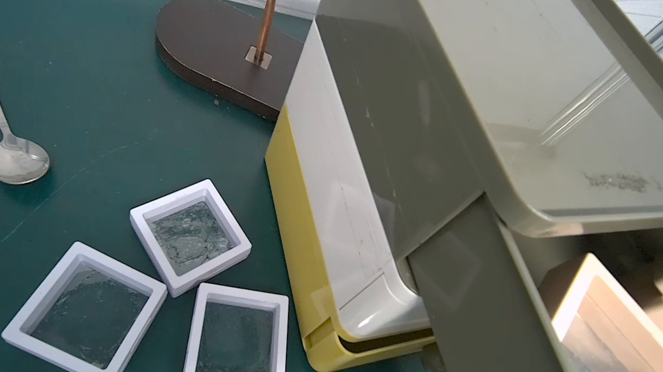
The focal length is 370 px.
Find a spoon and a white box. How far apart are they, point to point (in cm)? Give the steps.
Spoon: pixel (20, 161), depth: about 26.5 cm
White box: pixel (82, 256), depth: about 25.1 cm
Offset across the image: about 8.4 cm
Depth offset = 26.5 - 25.1 = 1.4 cm
Straight-line distance = sqrt(offset across the image^2 + depth offset^2) = sqrt(8.4^2 + 1.4^2) = 8.5 cm
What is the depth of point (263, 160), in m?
0.357
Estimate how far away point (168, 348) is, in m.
0.257
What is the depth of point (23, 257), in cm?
25.0
